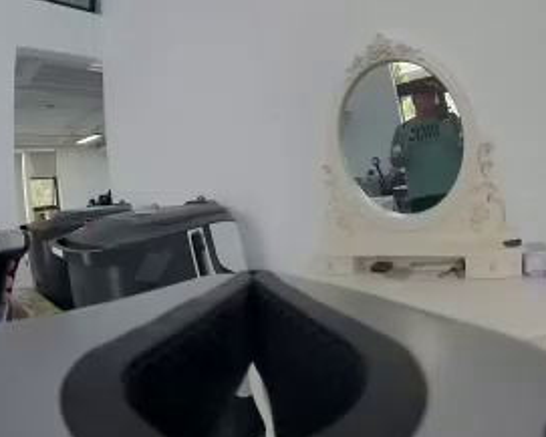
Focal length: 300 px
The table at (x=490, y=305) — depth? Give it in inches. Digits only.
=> 29.3
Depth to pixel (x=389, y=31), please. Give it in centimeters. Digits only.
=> 93.9
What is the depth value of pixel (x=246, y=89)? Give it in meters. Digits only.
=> 1.373
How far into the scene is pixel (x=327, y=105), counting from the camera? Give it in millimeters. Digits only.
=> 1161
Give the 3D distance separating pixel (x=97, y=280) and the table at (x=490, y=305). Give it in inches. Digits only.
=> 45.9
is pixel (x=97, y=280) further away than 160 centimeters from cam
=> Nope
